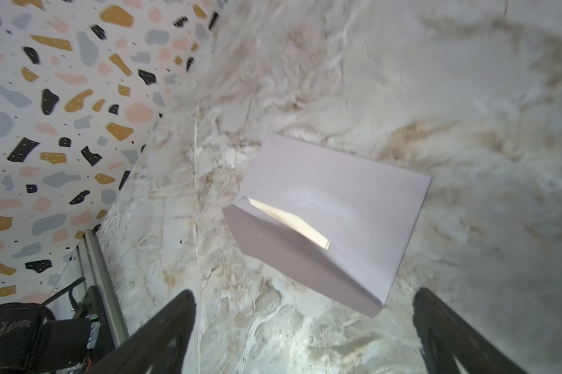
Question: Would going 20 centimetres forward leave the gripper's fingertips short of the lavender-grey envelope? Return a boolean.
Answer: False

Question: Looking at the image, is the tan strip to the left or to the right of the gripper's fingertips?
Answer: Left

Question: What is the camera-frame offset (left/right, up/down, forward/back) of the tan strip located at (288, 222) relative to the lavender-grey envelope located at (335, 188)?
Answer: Left by 5.1 centimetres, down by 3.7 centimetres, forward by 1.6 centimetres

